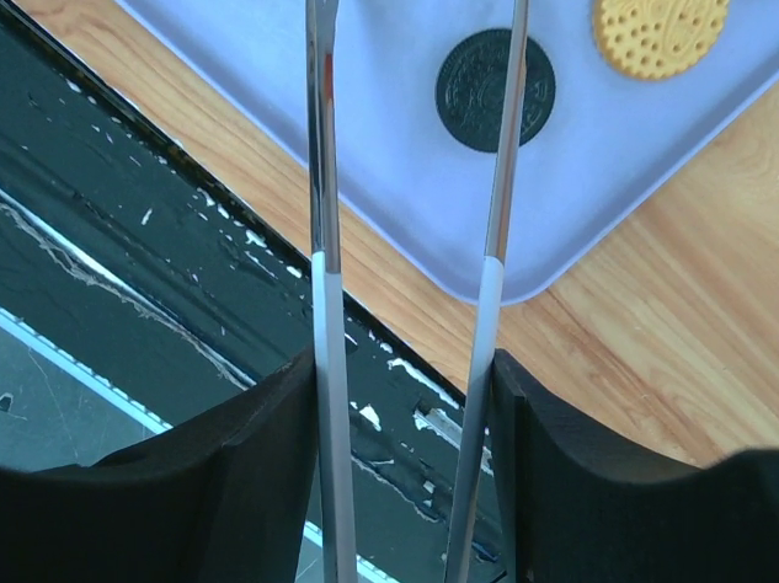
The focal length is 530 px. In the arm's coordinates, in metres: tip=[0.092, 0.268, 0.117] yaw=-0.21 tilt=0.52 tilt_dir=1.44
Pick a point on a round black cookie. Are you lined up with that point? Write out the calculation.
Round black cookie: at (469, 85)
Where the gripper would land: (423, 268)
Error right in the picture ≈ 0.018 m
Error up in the picture ≈ 0.075 m
Picture right, in the arm's axes = (cos(yaw), sin(yaw)) = (cos(-0.21), sin(-0.21)) = (0.978, -0.208)
Picture up, in the arm's axes = (-sin(yaw), cos(yaw)) = (0.208, 0.978)
Move = error right × picture right + error up × picture up = 0.018 × (0.978, -0.208) + 0.075 × (0.208, 0.978) = (0.033, 0.070) m
Target = tip + move = (0.092, 0.268) + (0.033, 0.070) = (0.125, 0.338) m
Length of the move = √(0.033² + 0.070²) = 0.077 m
Lined up (within 0.02 m)? 0.077 ≥ 0.02, so no
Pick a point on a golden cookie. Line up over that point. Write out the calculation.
Golden cookie: at (655, 33)
Where the gripper would land: (423, 268)
Error right in the picture ≈ 0.085 m
Error up in the picture ≈ 0.094 m
Picture right, in the arm's axes = (cos(yaw), sin(yaw)) = (cos(-0.21), sin(-0.21)) = (0.978, -0.208)
Picture up, in the arm's axes = (-sin(yaw), cos(yaw)) = (0.208, 0.978)
Move = error right × picture right + error up × picture up = 0.085 × (0.978, -0.208) + 0.094 × (0.208, 0.978) = (0.103, 0.074) m
Target = tip + move = (0.092, 0.268) + (0.103, 0.074) = (0.195, 0.342) m
Length of the move = √(0.103² + 0.074²) = 0.127 m
Lined up to begin with (within 0.02 m)? 0.127 ≥ 0.02, so no
